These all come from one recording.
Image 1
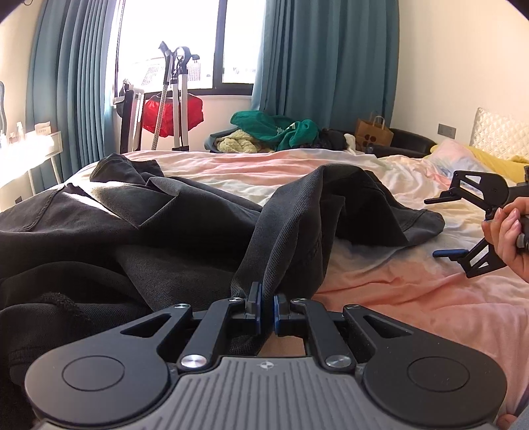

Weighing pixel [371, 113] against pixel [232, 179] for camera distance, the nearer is pixel [232, 179].
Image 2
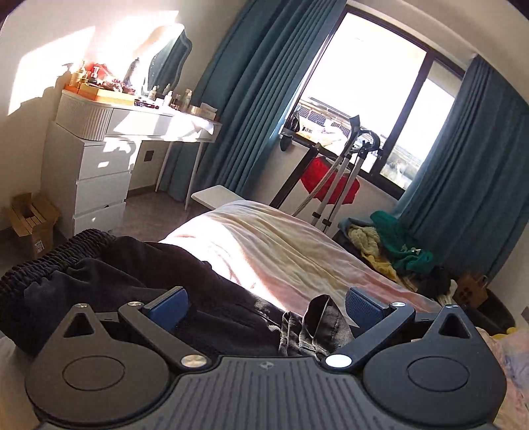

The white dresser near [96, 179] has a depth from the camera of 0.90 m.
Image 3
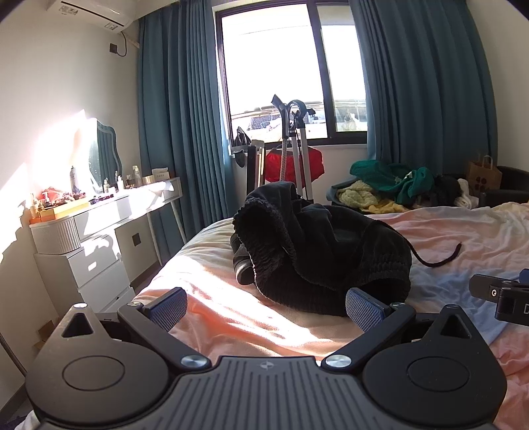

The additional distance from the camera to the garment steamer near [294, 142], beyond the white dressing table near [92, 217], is 0.29 m.
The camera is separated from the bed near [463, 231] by 0.55 m.
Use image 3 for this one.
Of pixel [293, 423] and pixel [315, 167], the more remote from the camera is pixel [315, 167].
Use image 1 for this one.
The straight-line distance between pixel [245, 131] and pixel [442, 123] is 1.50 m.
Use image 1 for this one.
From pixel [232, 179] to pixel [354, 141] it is 1.32 m.
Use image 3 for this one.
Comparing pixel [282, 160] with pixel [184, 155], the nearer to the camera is pixel [282, 160].
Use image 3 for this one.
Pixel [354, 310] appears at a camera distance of 0.12 m.
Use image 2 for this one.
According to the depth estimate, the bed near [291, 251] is 0.64 m from the camera.
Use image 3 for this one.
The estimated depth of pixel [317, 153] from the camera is 1.47 m.
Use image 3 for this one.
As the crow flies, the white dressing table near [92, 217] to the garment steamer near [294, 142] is 1.14 m.
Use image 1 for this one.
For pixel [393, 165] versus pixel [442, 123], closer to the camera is pixel [393, 165].
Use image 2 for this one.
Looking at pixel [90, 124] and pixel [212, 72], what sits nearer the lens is pixel [90, 124].
